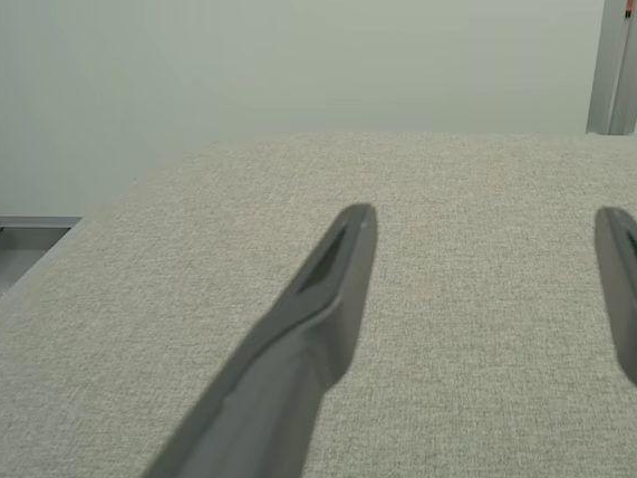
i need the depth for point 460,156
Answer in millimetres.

430

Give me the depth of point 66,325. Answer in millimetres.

339

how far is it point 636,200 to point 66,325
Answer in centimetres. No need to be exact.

36

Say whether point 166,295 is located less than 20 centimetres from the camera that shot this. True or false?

false

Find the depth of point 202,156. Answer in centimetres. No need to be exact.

50

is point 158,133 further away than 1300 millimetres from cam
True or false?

false

